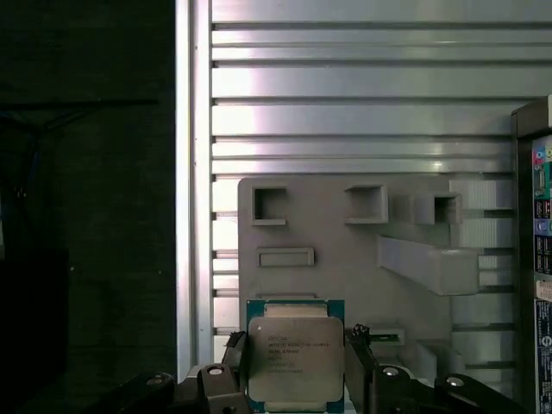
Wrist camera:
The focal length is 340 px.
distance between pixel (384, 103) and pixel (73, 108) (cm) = 100.7
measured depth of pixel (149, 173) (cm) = 118.6
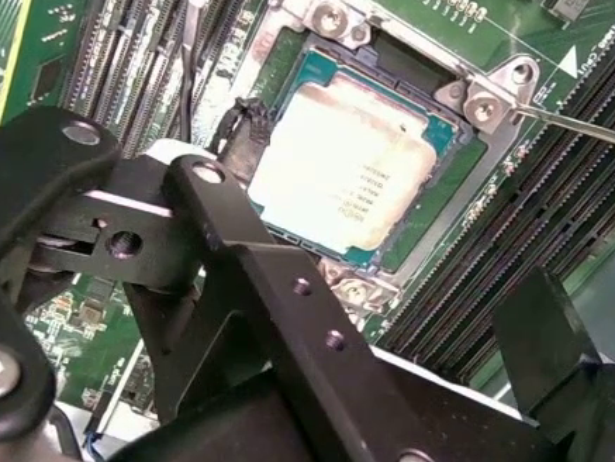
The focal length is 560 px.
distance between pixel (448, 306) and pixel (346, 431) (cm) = 12.8
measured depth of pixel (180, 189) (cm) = 10.5
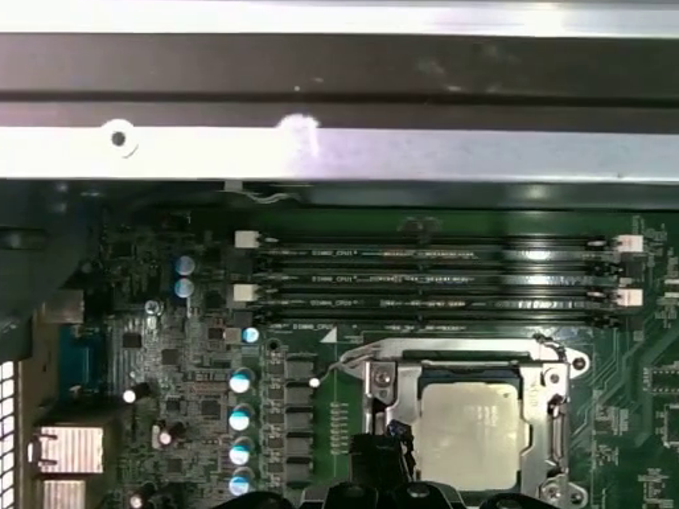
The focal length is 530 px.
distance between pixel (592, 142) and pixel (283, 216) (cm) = 16.1
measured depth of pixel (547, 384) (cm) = 21.3
